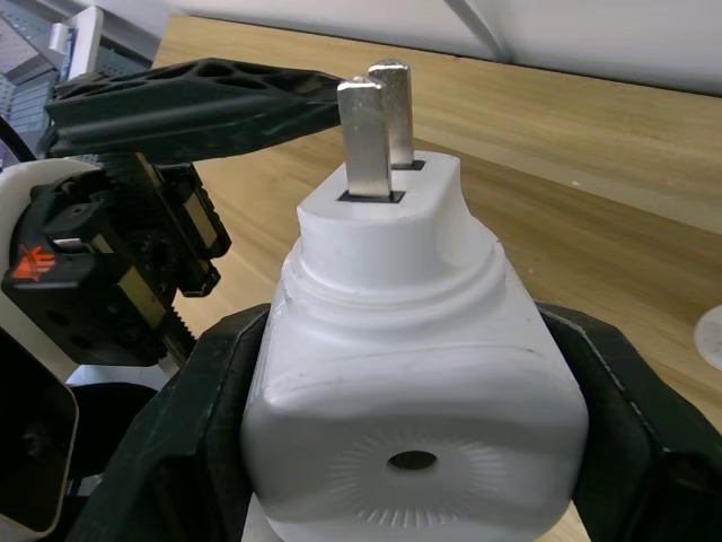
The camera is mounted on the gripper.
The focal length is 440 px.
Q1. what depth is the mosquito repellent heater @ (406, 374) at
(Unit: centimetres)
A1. 6.1 cm

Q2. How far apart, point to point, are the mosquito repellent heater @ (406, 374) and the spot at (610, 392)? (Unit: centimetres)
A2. 3.2 cm

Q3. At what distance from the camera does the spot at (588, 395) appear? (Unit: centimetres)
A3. 7.0 cm

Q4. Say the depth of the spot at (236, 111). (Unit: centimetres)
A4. 9.0 cm

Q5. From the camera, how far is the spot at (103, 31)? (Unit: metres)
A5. 0.759 m

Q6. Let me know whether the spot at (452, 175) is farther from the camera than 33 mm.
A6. yes

